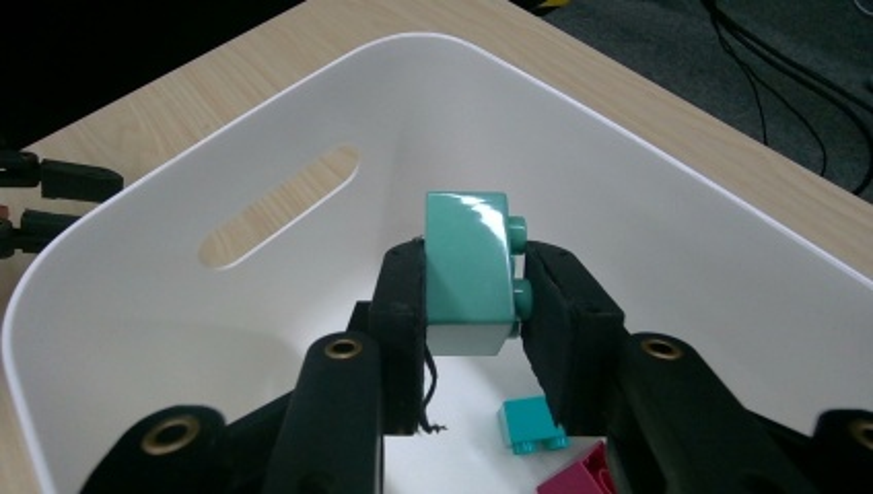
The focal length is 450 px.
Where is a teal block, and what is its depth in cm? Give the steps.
Position in the image: (532, 435)
Edge pixels: (528, 397), (536, 450)
Span in the image = √((536 - 528)² + (450 - 397)²) = 54 px
Real span ≈ 2.5 cm
Depth = focal length × real span / span in the image = 450 × 2.5 / 54 = 20.8 cm
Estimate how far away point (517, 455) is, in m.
0.23
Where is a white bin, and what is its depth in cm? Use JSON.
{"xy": [143, 332], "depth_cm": 17.3}
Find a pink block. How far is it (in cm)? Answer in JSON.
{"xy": [589, 472], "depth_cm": 20.1}
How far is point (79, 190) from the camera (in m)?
0.27
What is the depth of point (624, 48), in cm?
131.3
